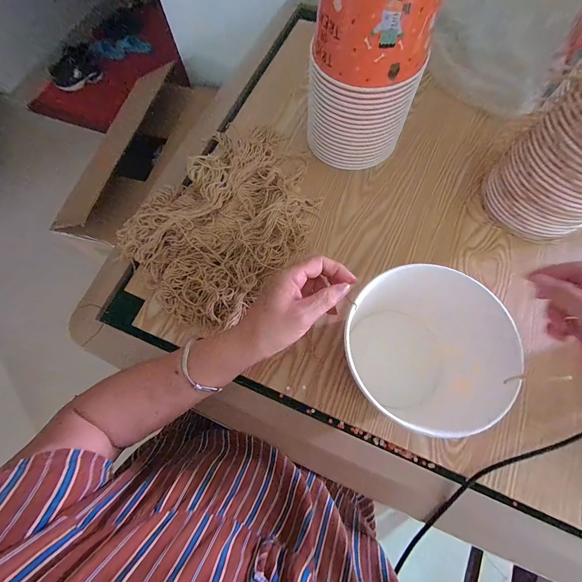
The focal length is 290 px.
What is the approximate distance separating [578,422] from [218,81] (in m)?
1.411

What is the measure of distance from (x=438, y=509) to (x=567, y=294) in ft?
0.945

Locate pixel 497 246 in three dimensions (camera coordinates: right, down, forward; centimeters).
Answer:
(32.5, -7.0, 44.9)

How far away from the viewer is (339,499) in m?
0.411

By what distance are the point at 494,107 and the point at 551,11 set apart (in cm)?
18.0

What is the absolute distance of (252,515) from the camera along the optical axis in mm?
290

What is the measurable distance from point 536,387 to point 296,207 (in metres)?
0.414

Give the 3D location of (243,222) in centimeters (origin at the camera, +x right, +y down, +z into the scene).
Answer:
(-6.8, -9.9, 41.3)

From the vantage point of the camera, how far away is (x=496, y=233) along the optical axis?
0.456 metres

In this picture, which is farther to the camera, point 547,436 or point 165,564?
point 547,436

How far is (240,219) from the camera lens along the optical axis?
417 millimetres

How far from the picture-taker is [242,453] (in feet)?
1.192

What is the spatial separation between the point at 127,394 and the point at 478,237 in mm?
532

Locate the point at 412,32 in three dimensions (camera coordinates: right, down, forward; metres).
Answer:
(0.140, -0.298, 0.328)

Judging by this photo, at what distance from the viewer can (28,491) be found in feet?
0.692

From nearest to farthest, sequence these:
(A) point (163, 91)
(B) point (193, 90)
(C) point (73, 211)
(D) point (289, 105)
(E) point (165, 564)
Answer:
(E) point (165, 564) → (D) point (289, 105) → (C) point (73, 211) → (A) point (163, 91) → (B) point (193, 90)

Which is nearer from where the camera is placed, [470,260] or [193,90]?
[470,260]

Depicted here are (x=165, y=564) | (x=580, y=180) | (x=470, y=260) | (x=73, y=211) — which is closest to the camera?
(x=165, y=564)

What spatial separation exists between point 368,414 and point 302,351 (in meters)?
0.119

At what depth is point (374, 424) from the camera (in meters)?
0.372

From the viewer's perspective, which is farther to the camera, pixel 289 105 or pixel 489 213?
pixel 289 105

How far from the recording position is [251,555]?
250 millimetres

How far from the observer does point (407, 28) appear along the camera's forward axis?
32.2cm
